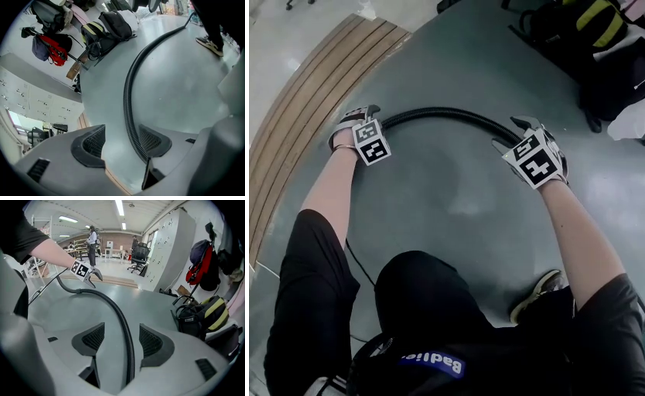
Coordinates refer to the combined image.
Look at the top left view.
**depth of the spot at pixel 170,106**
19.3 centimetres.

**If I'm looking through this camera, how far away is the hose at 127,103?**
25.0 centimetres.

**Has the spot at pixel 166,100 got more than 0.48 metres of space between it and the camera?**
No.

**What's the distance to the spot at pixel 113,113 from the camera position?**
29.2 centimetres.

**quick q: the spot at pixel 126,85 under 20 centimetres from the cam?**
No.

